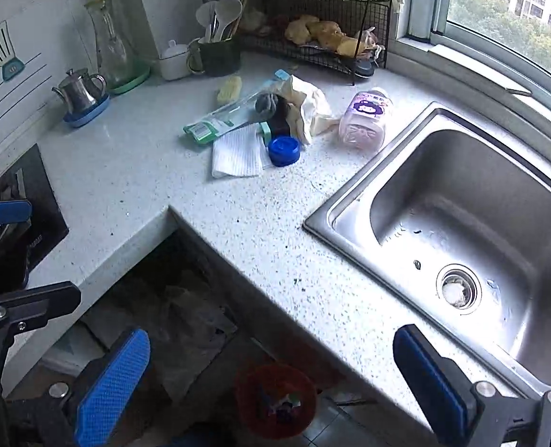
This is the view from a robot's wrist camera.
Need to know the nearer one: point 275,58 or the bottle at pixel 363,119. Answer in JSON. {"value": "bottle at pixel 363,119"}
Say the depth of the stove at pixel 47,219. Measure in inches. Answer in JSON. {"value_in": 14}
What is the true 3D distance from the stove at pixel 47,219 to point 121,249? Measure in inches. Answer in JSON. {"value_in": 7}
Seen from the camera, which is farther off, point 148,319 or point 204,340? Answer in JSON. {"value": "point 204,340"}
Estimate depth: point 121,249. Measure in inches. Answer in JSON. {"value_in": 13}
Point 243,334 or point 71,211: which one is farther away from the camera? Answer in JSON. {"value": "point 243,334"}
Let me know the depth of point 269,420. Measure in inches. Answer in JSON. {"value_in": 30}
